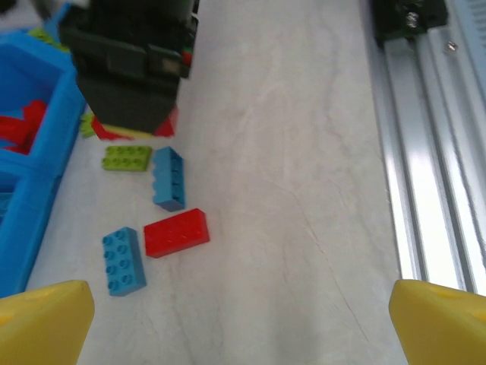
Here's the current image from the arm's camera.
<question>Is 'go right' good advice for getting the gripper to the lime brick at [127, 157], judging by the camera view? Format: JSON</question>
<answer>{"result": "no"}</answer>
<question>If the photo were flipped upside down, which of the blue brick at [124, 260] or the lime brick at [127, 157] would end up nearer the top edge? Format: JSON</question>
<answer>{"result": "the blue brick"}</answer>
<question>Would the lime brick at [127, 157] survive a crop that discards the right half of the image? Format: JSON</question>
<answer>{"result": "yes"}</answer>
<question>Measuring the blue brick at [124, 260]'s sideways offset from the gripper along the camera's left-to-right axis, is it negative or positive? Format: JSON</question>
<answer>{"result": "negative"}</answer>
